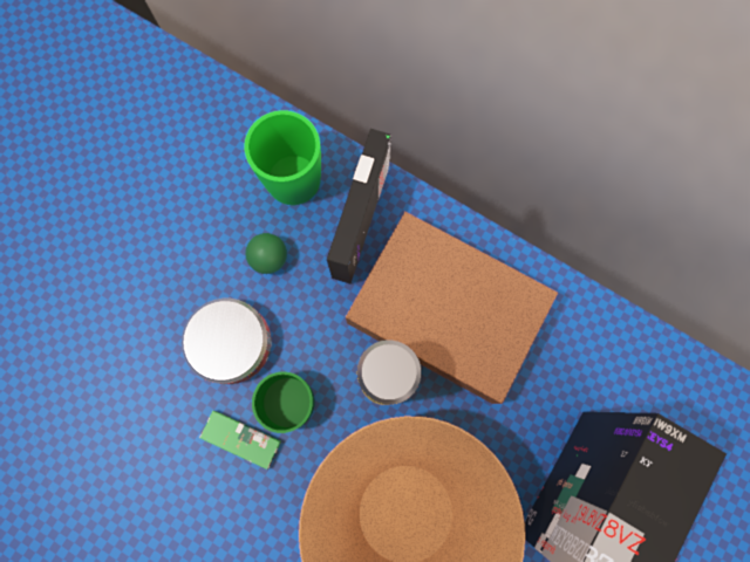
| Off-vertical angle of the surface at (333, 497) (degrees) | 27° |
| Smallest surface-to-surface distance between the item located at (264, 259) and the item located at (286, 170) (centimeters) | 3.8cm |
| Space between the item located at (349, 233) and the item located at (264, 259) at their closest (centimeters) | 4.9cm |
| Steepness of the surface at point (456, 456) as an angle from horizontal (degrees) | 63° |
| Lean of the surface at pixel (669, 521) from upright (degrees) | 90° |
